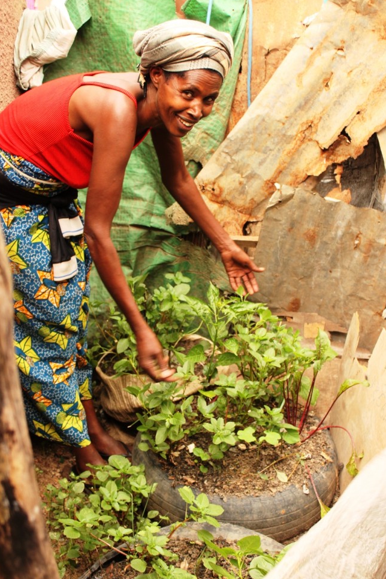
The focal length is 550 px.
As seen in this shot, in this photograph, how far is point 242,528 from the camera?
199 centimetres

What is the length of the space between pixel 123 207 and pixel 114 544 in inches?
77.9

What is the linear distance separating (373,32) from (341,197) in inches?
35.8

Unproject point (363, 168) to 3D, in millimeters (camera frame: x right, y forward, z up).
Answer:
(1019, 3261, 722)

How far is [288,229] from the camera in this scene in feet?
10.4

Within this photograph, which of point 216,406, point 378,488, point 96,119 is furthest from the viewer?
point 216,406

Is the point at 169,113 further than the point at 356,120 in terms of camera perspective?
No

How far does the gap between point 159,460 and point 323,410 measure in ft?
3.34

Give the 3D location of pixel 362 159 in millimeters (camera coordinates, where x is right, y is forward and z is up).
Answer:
(1009, 3253, 777)

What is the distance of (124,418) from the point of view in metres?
2.89

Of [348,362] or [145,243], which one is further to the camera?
[145,243]

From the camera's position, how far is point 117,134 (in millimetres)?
1889

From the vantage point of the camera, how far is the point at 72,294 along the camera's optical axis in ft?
7.84

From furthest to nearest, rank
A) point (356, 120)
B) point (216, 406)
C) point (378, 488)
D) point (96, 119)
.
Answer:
1. point (356, 120)
2. point (216, 406)
3. point (96, 119)
4. point (378, 488)

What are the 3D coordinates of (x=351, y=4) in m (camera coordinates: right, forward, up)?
(0.86, 2.96, 1.55)

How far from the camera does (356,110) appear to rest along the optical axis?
3.06m

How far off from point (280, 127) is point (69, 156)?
4.85 ft

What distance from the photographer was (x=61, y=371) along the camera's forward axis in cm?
249

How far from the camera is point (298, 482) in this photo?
7.48 ft

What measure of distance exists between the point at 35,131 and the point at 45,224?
38cm

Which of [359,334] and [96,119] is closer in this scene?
[96,119]

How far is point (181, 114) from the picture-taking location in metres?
1.99

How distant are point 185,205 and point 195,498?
1350 mm
